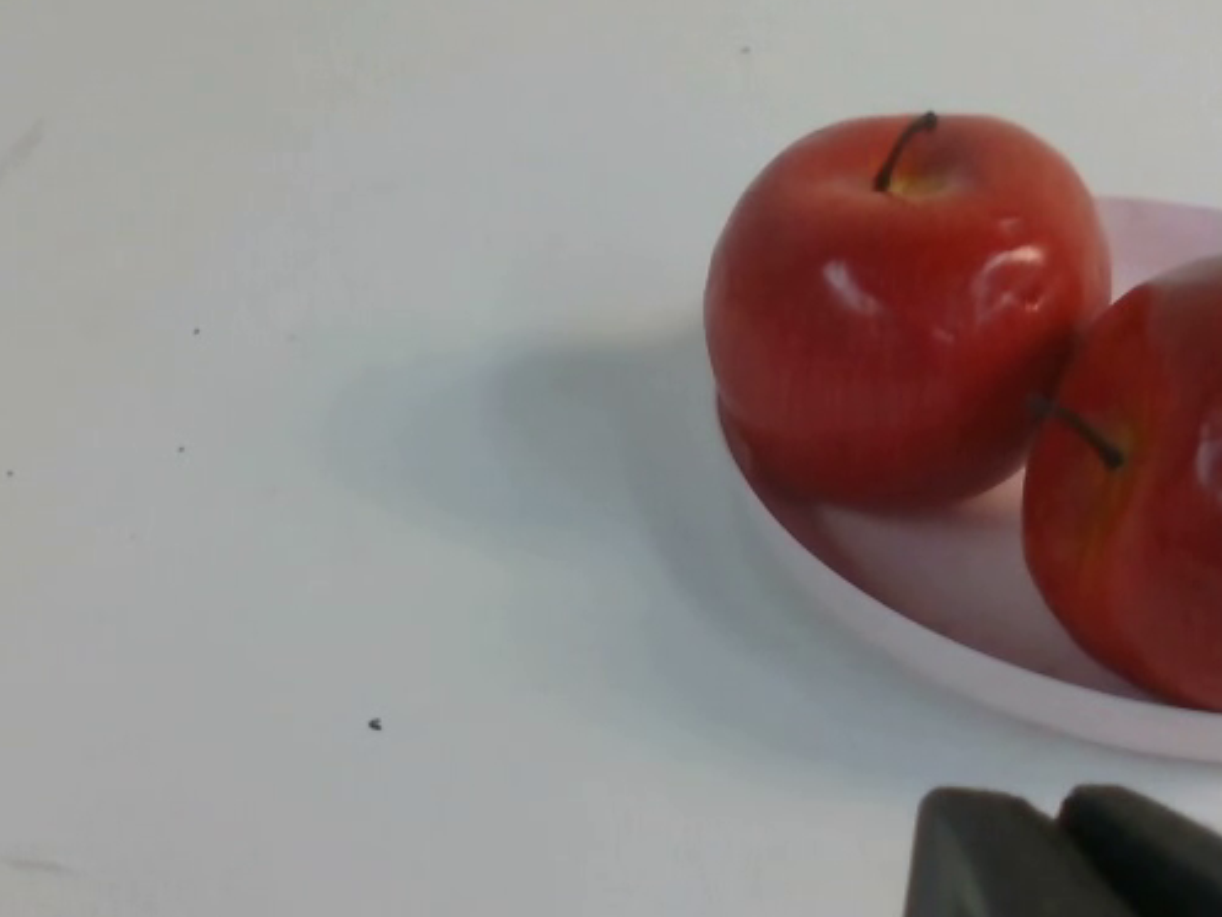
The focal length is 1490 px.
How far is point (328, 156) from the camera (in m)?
0.479
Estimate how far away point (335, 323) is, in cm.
40.5
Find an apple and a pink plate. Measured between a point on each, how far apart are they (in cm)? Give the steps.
Apple: pixel (908, 269), depth ~ 27.9 cm
Pink plate: pixel (930, 588), depth ~ 30.9 cm
Difference in the image plane ~ 6.1 cm
Depth difference = 30.9 - 27.9 = 3.0 cm
Total distance = sqrt(difference in the image plane**2 + depth difference**2) = sqrt(6.1**2 + 3.0**2) = 6.8 cm
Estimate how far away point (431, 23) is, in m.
0.553
